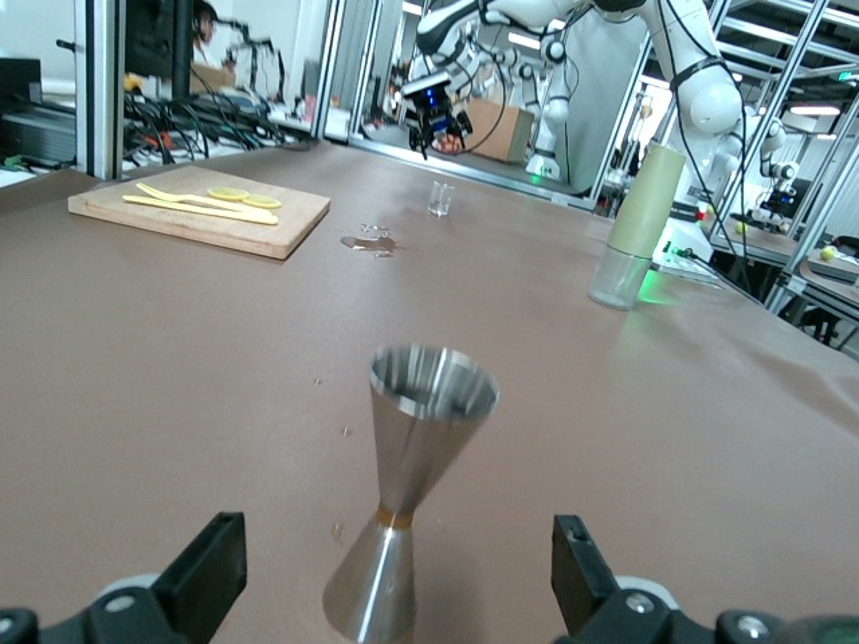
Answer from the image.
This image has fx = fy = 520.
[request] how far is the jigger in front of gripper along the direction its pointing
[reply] 35mm.
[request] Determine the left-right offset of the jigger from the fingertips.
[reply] Right: 10mm.
